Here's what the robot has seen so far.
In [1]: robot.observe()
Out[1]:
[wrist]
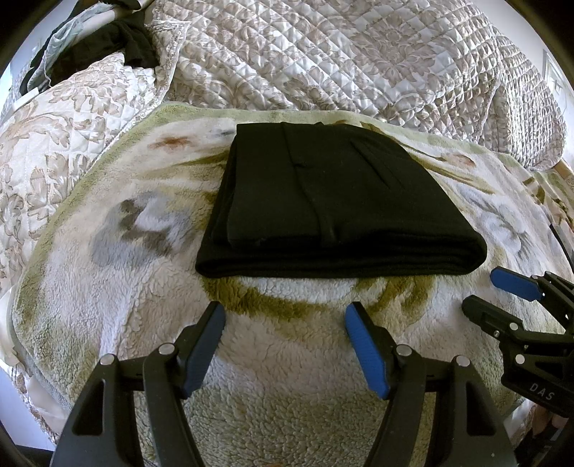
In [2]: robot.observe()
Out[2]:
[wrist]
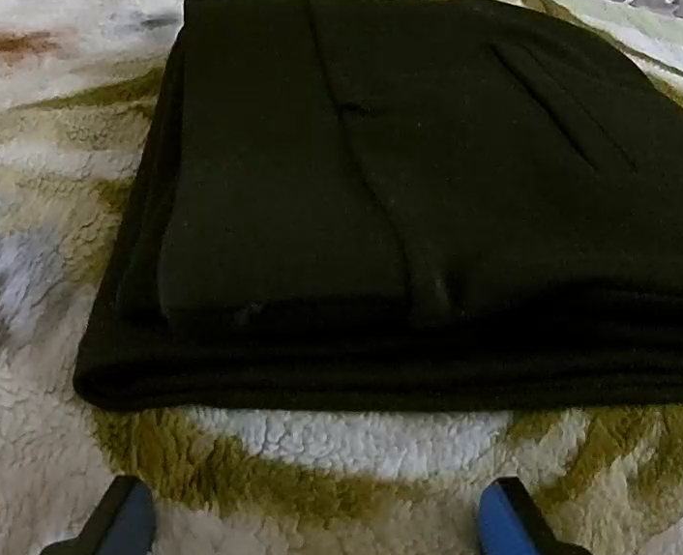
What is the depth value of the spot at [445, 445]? Around 127 mm.
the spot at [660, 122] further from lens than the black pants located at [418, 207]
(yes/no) Yes.
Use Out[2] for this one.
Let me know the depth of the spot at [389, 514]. I'd estimate 113 mm.
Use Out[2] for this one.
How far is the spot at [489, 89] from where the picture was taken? I'd say 183 mm.
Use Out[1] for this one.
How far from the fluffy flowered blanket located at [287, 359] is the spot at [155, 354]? Straight line: 62 mm.
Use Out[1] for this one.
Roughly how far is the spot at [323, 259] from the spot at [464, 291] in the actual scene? About 115 mm.
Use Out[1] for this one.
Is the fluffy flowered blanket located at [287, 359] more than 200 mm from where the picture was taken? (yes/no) No.
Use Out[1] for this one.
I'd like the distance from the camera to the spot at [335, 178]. I'd say 152 mm.
